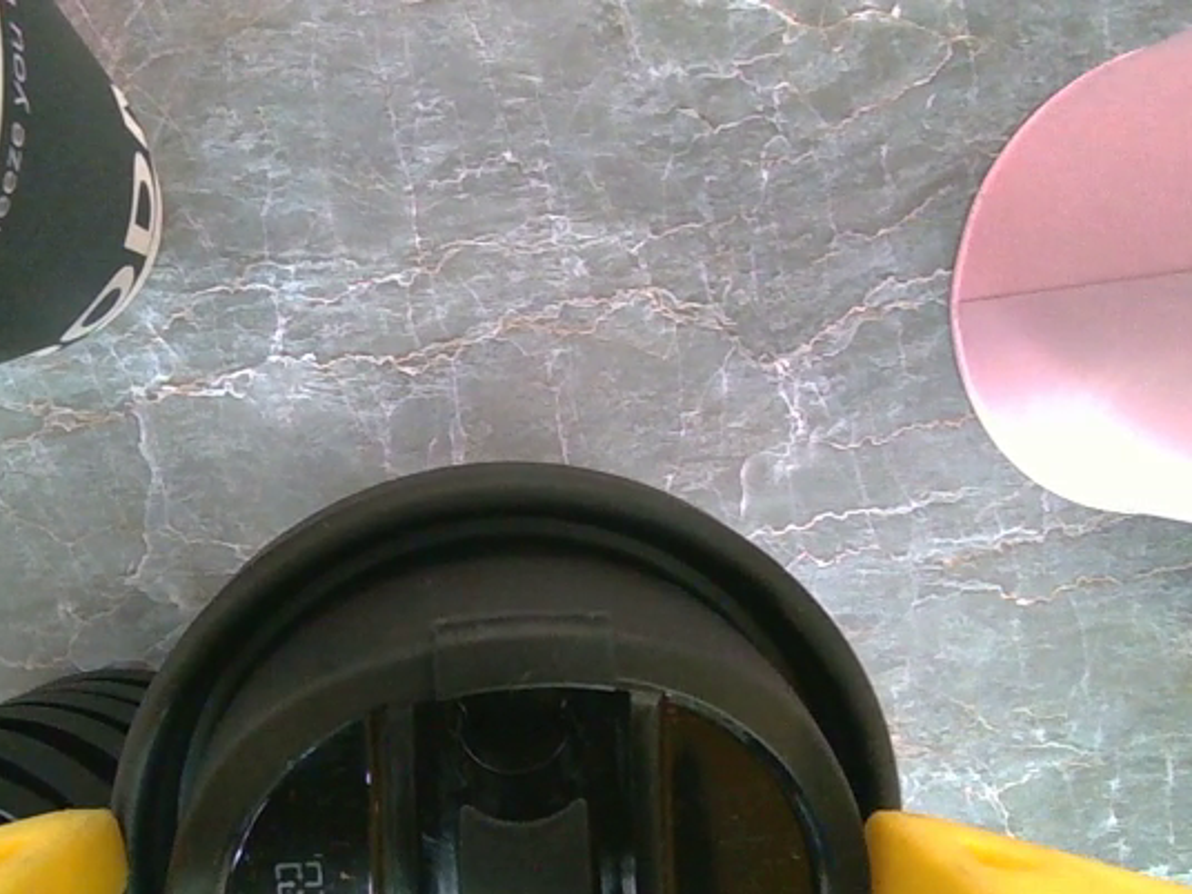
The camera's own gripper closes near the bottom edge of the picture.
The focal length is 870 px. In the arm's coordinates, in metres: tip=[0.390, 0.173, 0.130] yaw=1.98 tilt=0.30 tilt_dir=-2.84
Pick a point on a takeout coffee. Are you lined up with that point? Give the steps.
Takeout coffee: pixel (514, 646)
Going straight down, the gripper lands at: (492, 853)
Error right in the picture: about 0.001 m
Error up in the picture: about 0.027 m
Picture right, in the arm's axes = (cos(yaw), sin(yaw)) = (cos(1.98), sin(1.98)) = (-0.398, 0.917)
Picture up, in the arm's axes = (-sin(yaw), cos(yaw)) = (-0.917, -0.398)
Move = error right * picture right + error up * picture up = 0.001 * (-0.398, 0.917) + 0.027 * (-0.917, -0.398) = (-0.025, -0.010) m
Goal = tip + move = (0.390, 0.173) + (-0.025, -0.010) = (0.365, 0.163) m
Length of the move = sqrt((-0.025)^2 + (-0.010)^2) = 0.027 m
Lined up (within 0.02 m)? 0.027 >= 0.02, so no
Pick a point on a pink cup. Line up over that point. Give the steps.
Pink cup: pixel (1093, 334)
Going straight down, the gripper lands at: (492, 853)
Error right in the picture: about 0.113 m
Error up in the picture: about 0.059 m
Picture right, in the arm's axes = (cos(yaw), sin(yaw)) = (cos(1.98), sin(1.98)) = (-0.398, 0.917)
Picture up, in the arm's axes = (-sin(yaw), cos(yaw)) = (-0.917, -0.398)
Move = error right * picture right + error up * picture up = 0.113 * (-0.398, 0.917) + 0.059 * (-0.917, -0.398) = (-0.099, 0.080) m
Goal = tip + move = (0.390, 0.173) + (-0.099, 0.080) = (0.291, 0.253) m
Length of the move = sqrt((-0.099)^2 + 0.080^2) = 0.127 m
Lined up before moving (within 0.02 m)? 0.127 >= 0.02, so no
